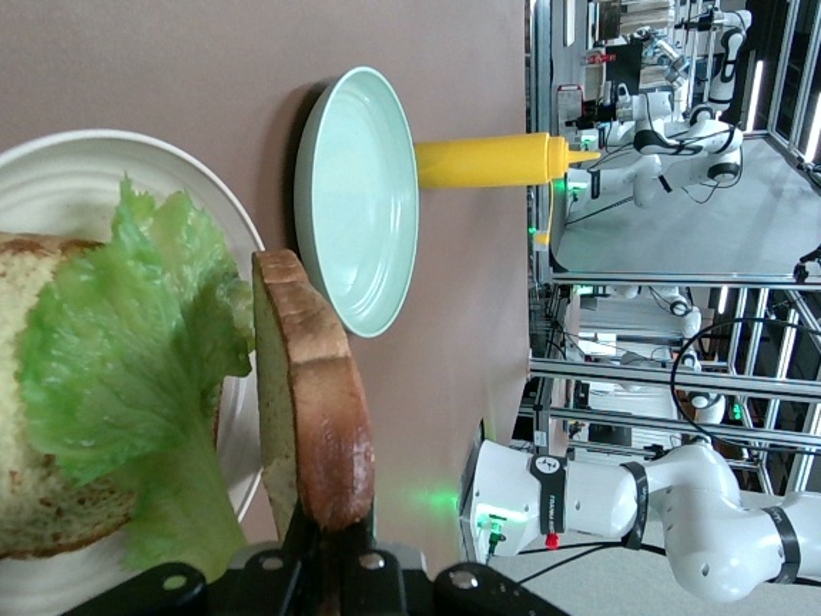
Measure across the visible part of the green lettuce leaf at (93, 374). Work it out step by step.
True size ~ 6.9 cm
Edges: (21, 372), (221, 380)
Size in the image = sqrt((221 - 21)**2 + (380 - 372)**2) = 200 px
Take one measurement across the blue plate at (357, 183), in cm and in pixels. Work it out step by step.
True size ~ 19.1 cm
Edges: (357, 69), (357, 334)
Size in the image = 334 - 69 = 265 px
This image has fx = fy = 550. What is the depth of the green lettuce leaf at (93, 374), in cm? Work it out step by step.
Depth = focal length * true size / size in the image = 550 * 6.9 / 200 = 19.0 cm
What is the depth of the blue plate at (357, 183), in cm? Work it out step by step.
Depth = focal length * true size / size in the image = 550 * 19.1 / 265 = 39.6 cm
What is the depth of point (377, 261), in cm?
47.8
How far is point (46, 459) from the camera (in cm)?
18.4
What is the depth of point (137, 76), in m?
0.241
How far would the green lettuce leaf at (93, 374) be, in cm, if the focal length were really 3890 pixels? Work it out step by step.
Depth = focal length * true size / size in the image = 3890 * 6.9 / 200 = 134.2 cm
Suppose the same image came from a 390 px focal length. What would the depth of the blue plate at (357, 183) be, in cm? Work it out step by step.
Depth = focal length * true size / size in the image = 390 * 19.1 / 265 = 28.1 cm
